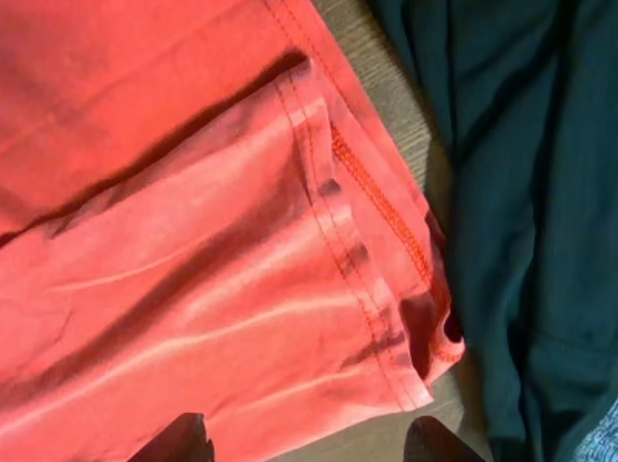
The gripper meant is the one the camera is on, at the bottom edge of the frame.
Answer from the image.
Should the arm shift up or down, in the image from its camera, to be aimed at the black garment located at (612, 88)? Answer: up
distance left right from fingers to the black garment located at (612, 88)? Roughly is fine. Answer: right by 4 inches
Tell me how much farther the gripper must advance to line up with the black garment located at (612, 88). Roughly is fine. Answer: 5 inches
